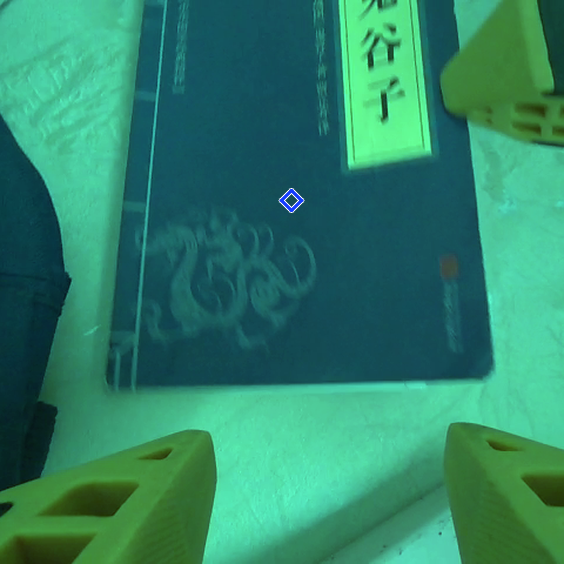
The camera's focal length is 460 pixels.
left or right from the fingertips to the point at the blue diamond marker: left
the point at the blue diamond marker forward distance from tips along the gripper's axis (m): 0.09
